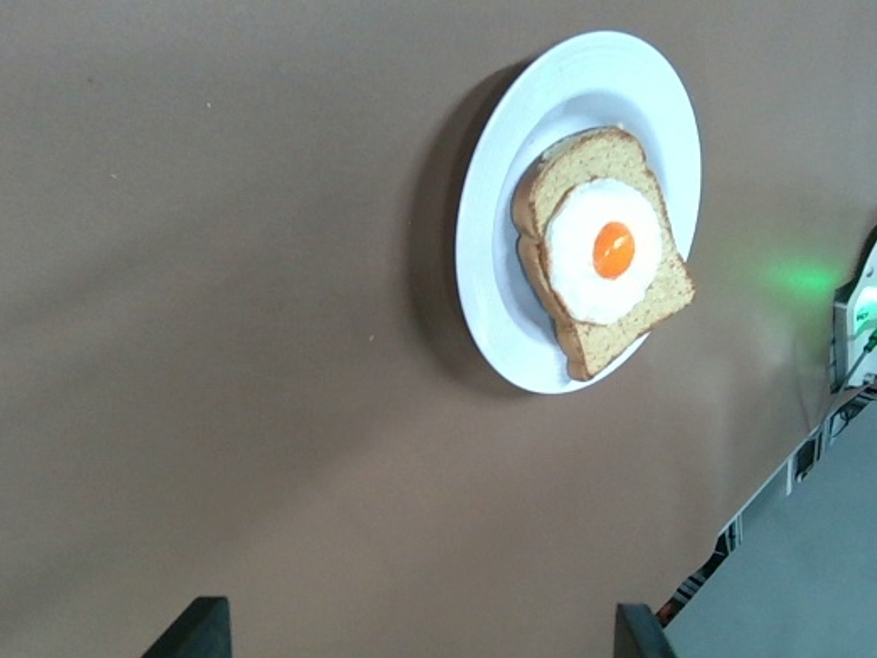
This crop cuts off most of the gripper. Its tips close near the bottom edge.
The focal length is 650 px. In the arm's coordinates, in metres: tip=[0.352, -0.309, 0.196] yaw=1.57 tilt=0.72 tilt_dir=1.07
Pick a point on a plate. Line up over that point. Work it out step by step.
Plate: pixel (600, 78)
Spot straight below the gripper: (183, 391)
Error right in the picture ≈ 0.246 m
Error up in the picture ≈ 0.138 m
Picture right, in the arm's axes = (cos(yaw), sin(yaw)) = (cos(1.57), sin(1.57)) = (0.001, 1.000)
Picture up, in the arm's axes = (-sin(yaw), cos(yaw)) = (-1.000, 0.001)
Move = error right * picture right + error up * picture up = 0.246 * (0.001, 1.000) + 0.138 * (-1.000, 0.001) = (-0.138, 0.246) m
Goal = tip + move = (0.352, -0.309) + (-0.138, 0.246) = (0.214, -0.063) m
Distance to move = sqrt((-0.138)^2 + 0.246^2) = 0.282 m
Already lined up (within 0.02 m)? 0.282 >= 0.02, so no
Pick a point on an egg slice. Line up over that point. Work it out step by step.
Egg slice: pixel (603, 233)
Spot straight below the gripper: (183, 391)
Error right in the picture ≈ 0.247 m
Error up in the picture ≈ 0.051 m
Picture right, in the arm's axes = (cos(yaw), sin(yaw)) = (cos(1.57), sin(1.57)) = (0.001, 1.000)
Picture up, in the arm's axes = (-sin(yaw), cos(yaw)) = (-1.000, 0.001)
Move = error right * picture right + error up * picture up = 0.247 * (0.001, 1.000) + 0.051 * (-1.000, 0.001) = (-0.051, 0.247) m
Goal = tip + move = (0.352, -0.309) + (-0.051, 0.247) = (0.301, -0.062) m
Distance to move = sqrt((-0.051)^2 + 0.247^2) = 0.252 m
Already lined up (within 0.02 m)? 0.252 >= 0.02, so no
